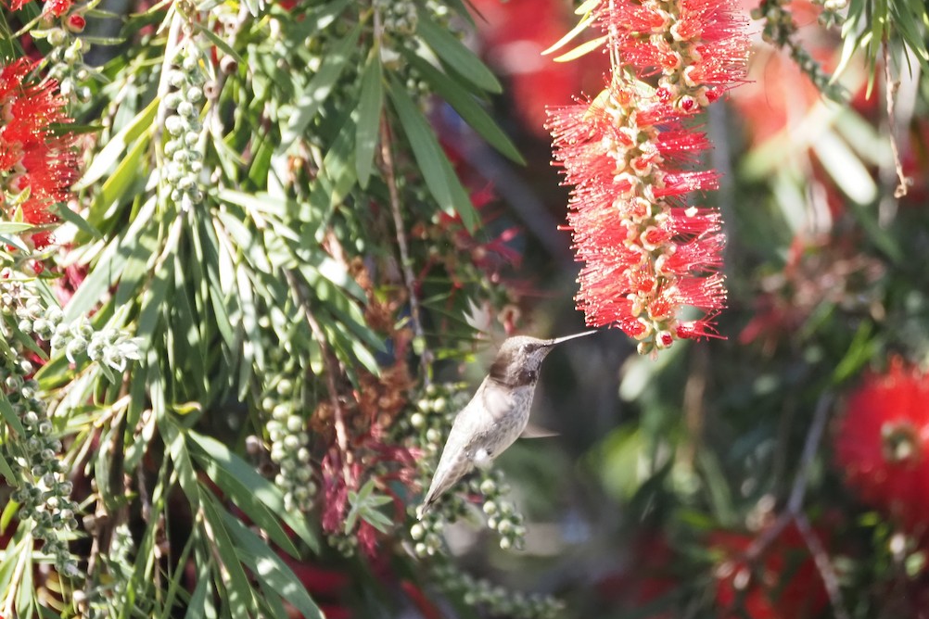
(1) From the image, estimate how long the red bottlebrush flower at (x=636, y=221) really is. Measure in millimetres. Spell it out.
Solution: Eighty-three millimetres.
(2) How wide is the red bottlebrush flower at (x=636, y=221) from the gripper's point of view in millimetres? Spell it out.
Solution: Forty-eight millimetres.
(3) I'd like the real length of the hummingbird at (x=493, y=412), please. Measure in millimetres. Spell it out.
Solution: One hundred one millimetres.
